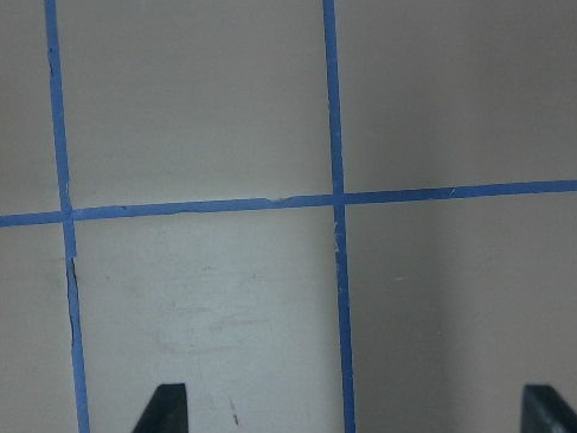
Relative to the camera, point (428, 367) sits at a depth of 49.4 centimetres.
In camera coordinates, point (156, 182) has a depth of 48.5 centimetres.
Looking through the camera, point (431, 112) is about 47.2 centimetres away.
